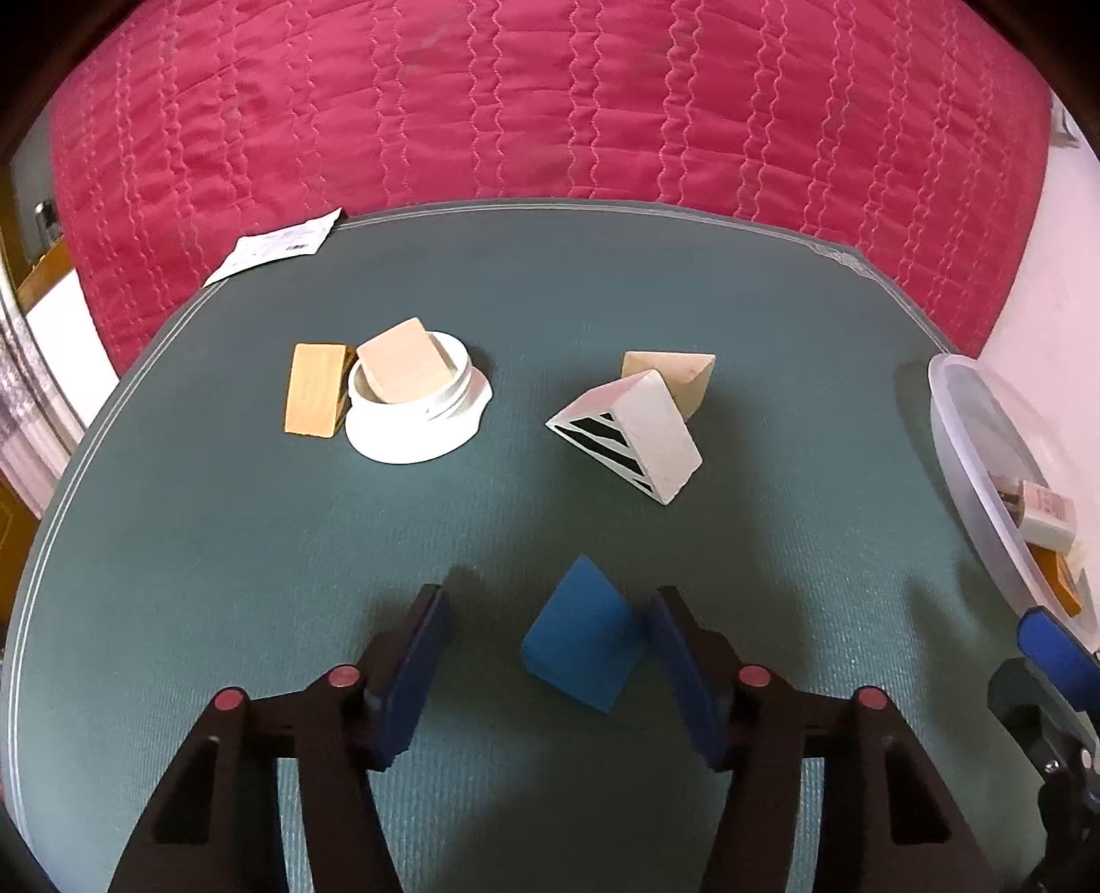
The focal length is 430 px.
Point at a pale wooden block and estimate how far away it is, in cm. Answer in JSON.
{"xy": [628, 423], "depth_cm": 14.0}
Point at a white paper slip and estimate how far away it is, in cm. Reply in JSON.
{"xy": [295, 240], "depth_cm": 32.3}
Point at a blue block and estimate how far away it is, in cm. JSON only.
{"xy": [586, 643], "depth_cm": 10.8}
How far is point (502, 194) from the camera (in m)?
0.377
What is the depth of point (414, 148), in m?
0.323
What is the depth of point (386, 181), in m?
0.345
